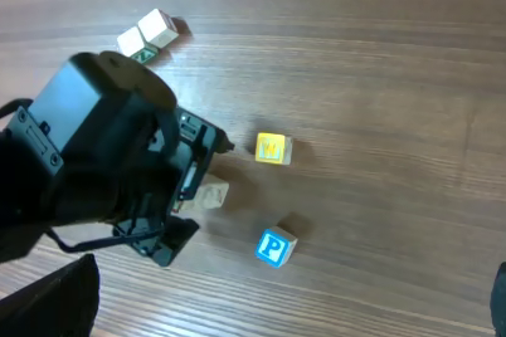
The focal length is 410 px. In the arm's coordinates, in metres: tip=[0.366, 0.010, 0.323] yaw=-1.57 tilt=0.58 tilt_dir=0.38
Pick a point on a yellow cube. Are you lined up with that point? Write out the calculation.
Yellow cube: at (272, 151)
Where the gripper would land: (375, 201)
Offset right in the picture ≈ -0.103 m
Offset up in the picture ≈ 0.052 m
Picture right, in the arm's axes = (cos(yaw), sin(yaw)) = (cos(-1.57), sin(-1.57)) = (0.001, -1.000)
Picture up, in the arm's axes = (-sin(yaw), cos(yaw)) = (1.000, 0.001)
Move = offset right * picture right + offset up * picture up = -0.103 * (0.001, -1.000) + 0.052 * (1.000, 0.001) = (0.052, 0.103) m
Target = tip + move = (0.366, 0.010) + (0.052, 0.103) = (0.418, 0.113) m
Distance to move = sqrt(0.052^2 + 0.103^2) = 0.115 m
Lined up (within 0.02 m)? 0.115 >= 0.02, so no
